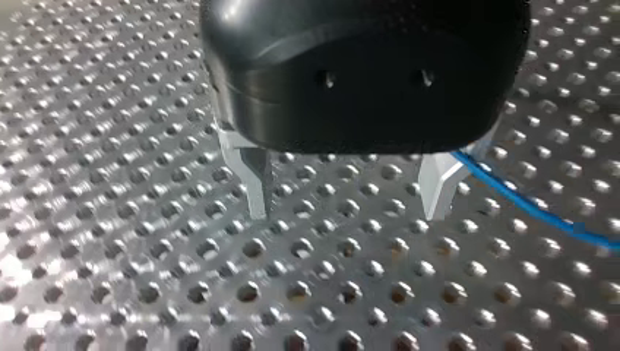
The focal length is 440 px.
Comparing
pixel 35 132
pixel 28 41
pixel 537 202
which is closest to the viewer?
pixel 537 202

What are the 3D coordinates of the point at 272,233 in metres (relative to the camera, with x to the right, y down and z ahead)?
(-0.019, 0.019, 0.195)

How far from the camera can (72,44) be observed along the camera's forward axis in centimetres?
27.9

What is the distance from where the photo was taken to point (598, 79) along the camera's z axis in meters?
0.234

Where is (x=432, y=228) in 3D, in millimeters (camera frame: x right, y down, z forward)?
(50, 17, 191)

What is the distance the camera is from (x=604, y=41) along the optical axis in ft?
0.821

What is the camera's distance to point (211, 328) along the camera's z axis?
6.82 inches

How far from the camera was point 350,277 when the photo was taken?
18.1 centimetres

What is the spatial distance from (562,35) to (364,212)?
16.5 cm

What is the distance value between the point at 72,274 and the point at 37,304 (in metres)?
0.017

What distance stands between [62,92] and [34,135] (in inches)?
1.31

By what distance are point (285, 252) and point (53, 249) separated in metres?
0.103

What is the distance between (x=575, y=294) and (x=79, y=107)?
257 millimetres

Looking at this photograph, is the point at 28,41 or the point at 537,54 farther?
the point at 28,41

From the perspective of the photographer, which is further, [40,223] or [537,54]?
[537,54]

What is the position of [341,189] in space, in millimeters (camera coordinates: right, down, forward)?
(12, 0, 206)

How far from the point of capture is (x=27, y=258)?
19.5 centimetres

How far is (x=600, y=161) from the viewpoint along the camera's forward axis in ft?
0.674

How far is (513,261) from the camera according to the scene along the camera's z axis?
18.1 cm

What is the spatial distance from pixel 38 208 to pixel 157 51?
0.379 ft

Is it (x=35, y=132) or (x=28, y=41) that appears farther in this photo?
(x=28, y=41)

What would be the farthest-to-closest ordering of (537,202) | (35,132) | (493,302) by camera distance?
(35,132), (537,202), (493,302)

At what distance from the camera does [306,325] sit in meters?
0.172
